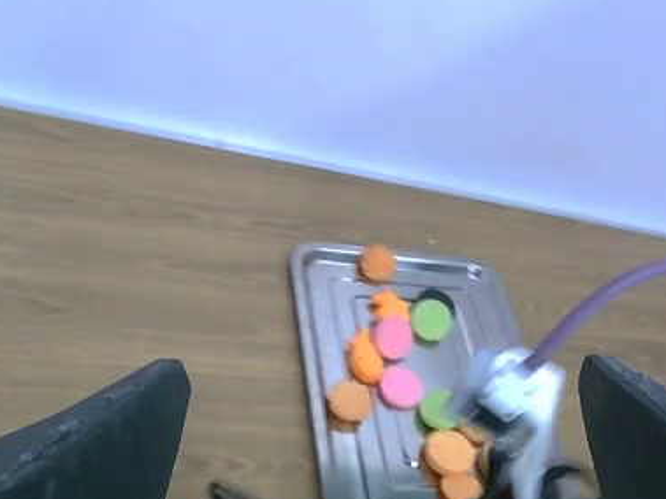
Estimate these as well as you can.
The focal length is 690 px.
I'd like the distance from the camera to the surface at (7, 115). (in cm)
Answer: Roughly 75.1 centimeters.
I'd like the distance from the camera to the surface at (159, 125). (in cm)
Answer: Roughly 81.1 centimeters.
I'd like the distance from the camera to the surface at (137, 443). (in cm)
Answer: Roughly 12.3 centimeters.
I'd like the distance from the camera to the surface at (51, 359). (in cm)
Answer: Roughly 57.5 centimeters.
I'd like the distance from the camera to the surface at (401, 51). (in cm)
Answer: Roughly 76.5 centimeters.
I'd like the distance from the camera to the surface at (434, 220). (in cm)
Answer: Roughly 85.1 centimeters.
